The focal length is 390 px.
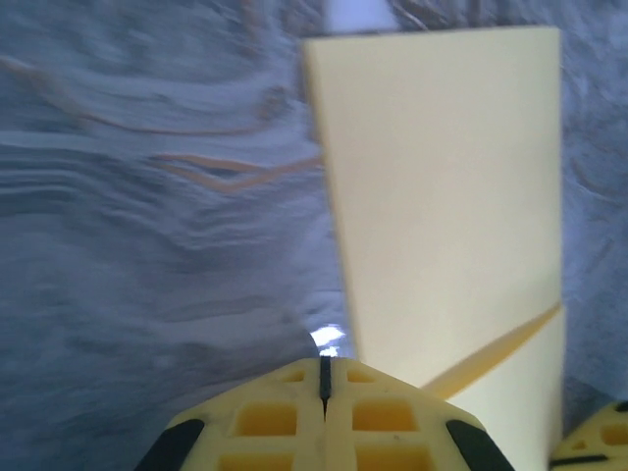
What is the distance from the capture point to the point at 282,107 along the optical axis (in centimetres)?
8.3

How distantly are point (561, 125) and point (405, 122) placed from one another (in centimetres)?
7.7

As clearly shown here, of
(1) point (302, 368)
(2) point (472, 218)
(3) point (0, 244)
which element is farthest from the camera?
(2) point (472, 218)

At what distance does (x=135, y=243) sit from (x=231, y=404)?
34mm

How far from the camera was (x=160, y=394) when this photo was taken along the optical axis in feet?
0.25

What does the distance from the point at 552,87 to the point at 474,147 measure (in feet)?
0.15

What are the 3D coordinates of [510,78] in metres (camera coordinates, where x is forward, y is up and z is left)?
(0.122, 0.050, -0.061)

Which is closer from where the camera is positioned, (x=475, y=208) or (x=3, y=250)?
(x=3, y=250)

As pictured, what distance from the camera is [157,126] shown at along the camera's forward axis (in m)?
0.07

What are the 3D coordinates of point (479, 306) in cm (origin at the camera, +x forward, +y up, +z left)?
(12.6, -2.3, -5.3)

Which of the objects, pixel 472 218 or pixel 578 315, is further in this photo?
pixel 578 315

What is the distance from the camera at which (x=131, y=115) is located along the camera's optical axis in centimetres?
6.9

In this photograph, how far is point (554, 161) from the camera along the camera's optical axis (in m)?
0.14

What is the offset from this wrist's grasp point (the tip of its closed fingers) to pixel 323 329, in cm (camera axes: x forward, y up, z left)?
(0.2, 1.2, 0.0)

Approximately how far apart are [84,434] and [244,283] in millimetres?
40

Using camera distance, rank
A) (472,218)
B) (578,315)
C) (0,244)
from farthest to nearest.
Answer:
1. (578,315)
2. (472,218)
3. (0,244)

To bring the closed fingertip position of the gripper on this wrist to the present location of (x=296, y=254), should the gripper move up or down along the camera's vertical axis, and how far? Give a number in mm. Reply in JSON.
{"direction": "up", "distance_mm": 31}

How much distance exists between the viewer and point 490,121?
0.12 m

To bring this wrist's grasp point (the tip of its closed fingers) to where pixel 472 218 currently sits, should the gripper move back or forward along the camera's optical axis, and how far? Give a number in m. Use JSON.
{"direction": "forward", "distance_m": 0.026}

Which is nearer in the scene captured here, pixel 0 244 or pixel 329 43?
pixel 0 244

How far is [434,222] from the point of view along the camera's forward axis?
0.11 meters

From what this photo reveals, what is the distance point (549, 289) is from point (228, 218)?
0.426 feet

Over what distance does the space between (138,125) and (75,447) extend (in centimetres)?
6.0

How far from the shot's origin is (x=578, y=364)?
0.17m

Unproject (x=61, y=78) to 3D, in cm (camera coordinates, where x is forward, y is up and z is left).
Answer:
(6.3, 2.6, 4.2)

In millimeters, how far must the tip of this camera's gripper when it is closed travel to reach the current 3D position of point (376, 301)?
24

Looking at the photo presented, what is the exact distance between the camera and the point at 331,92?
0.09 meters
